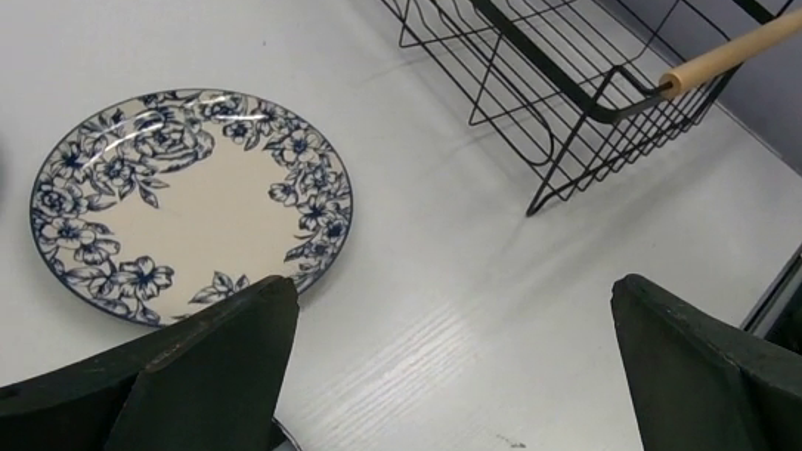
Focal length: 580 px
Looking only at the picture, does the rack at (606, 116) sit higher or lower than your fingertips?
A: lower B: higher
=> B
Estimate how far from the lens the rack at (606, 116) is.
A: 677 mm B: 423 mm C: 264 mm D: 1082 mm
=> B
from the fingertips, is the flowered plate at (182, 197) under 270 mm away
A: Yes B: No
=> B
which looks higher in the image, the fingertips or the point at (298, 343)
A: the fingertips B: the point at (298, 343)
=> A
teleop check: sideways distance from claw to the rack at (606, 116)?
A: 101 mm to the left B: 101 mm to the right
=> B
